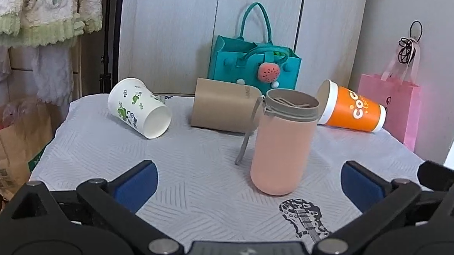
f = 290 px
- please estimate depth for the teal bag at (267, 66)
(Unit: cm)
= 90.3
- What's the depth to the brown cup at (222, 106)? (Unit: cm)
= 41.3
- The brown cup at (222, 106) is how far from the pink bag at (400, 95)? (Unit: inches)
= 31.0
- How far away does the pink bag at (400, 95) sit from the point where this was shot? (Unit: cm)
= 93.5
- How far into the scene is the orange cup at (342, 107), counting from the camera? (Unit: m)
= 0.504
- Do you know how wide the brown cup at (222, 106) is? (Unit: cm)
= 8.6
